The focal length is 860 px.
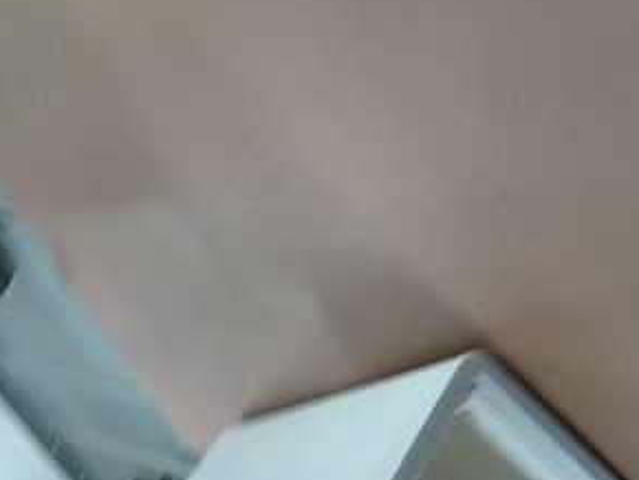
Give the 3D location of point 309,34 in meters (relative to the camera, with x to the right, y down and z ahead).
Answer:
(-0.006, -0.097, 0.409)

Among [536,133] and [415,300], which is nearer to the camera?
[536,133]

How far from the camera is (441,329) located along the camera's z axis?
511 millimetres

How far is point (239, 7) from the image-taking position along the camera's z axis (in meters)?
0.42

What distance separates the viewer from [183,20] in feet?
1.48

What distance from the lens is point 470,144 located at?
0.40 metres

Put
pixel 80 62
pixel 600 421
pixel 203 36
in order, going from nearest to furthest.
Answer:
pixel 203 36 → pixel 600 421 → pixel 80 62

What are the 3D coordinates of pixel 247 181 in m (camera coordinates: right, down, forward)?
(-0.044, -0.035, 0.519)

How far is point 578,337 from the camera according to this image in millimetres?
453

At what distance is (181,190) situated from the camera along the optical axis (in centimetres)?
56.4

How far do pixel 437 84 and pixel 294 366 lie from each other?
314mm

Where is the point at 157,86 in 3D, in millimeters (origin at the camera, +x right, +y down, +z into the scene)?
(-97, -91, 503)

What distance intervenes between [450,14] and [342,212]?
6.10 inches

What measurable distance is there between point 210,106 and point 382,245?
12.5 cm

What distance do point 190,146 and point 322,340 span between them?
165 millimetres

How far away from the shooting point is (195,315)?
68.2 cm

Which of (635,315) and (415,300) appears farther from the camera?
(415,300)

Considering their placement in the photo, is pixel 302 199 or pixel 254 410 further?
pixel 254 410

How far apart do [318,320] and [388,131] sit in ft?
0.63

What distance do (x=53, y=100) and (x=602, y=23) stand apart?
0.38 metres

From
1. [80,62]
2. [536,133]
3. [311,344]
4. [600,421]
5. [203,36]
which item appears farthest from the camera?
[311,344]

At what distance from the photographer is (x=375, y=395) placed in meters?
0.54

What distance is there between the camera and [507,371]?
50.4 centimetres
